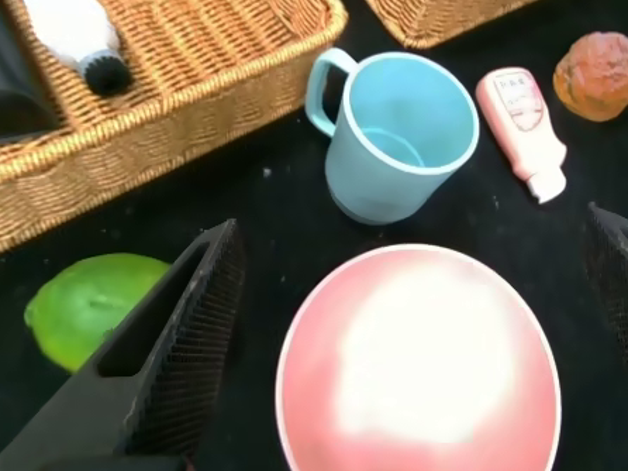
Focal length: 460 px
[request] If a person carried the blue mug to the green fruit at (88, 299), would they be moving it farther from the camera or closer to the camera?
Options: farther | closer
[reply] closer
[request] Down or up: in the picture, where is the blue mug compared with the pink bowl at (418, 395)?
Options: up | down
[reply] up
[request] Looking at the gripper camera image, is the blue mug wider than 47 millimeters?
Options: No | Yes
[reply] Yes
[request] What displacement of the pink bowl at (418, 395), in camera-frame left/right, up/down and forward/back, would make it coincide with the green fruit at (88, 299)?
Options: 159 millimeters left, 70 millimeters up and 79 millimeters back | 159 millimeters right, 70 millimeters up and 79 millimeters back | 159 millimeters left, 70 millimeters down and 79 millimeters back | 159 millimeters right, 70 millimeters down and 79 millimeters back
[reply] 159 millimeters left, 70 millimeters up and 79 millimeters back
